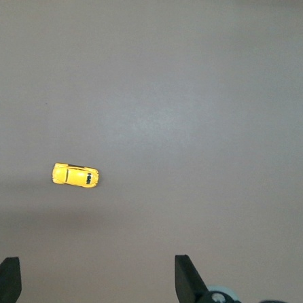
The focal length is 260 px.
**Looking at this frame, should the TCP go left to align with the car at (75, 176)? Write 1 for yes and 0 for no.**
1

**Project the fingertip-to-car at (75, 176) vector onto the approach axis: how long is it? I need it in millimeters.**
423

